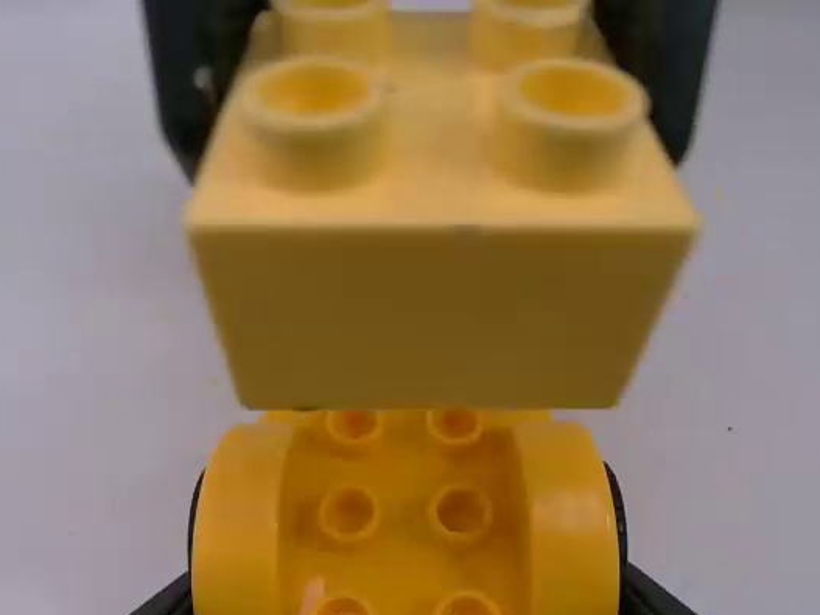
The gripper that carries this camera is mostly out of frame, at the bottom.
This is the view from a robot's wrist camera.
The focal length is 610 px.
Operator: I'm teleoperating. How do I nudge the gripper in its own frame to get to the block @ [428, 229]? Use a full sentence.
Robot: Relative to the jaws and in their own frame, the block @ [428, 229] is 0.1 cm right, 6.2 cm up and 2.3 cm back.
